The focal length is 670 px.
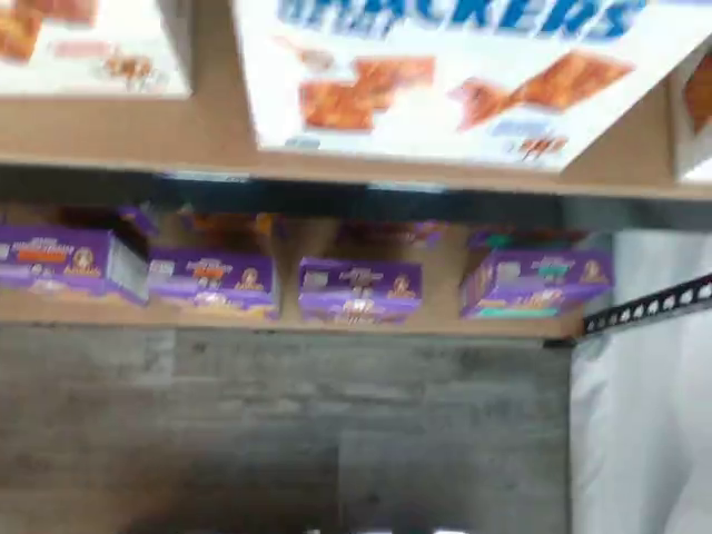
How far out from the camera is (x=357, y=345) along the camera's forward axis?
40.90 inches

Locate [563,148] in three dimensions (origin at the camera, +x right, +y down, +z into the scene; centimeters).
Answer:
(8.5, -5.6, 28.9)

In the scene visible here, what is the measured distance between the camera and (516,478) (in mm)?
1017

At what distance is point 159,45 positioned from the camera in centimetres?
26.6

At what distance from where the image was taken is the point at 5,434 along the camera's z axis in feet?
3.233

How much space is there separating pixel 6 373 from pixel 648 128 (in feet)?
3.200

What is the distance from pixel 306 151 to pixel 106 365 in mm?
814

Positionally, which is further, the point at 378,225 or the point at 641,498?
the point at 641,498

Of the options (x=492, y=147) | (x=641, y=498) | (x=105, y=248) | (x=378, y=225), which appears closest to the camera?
(x=492, y=147)

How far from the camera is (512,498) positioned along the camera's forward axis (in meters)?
1.011

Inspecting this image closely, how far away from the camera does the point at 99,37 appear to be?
10.14 inches

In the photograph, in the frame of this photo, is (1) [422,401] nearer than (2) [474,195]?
No

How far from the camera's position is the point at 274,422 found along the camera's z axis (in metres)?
1.009

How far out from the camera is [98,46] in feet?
0.866

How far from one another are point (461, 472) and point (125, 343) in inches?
21.38

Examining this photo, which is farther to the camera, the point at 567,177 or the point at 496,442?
the point at 496,442

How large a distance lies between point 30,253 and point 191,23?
1.762 ft

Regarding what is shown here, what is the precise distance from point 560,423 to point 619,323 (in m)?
0.236

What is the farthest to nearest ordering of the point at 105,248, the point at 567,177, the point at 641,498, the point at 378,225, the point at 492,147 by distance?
the point at 641,498 → the point at 378,225 → the point at 105,248 → the point at 567,177 → the point at 492,147

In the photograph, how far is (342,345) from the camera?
1037mm

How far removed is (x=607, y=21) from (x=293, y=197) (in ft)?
0.613

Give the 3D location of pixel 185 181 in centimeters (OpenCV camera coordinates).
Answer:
(-9.0, -4.8, 33.5)

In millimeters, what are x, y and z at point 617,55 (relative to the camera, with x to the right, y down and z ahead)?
(80, -71, 213)
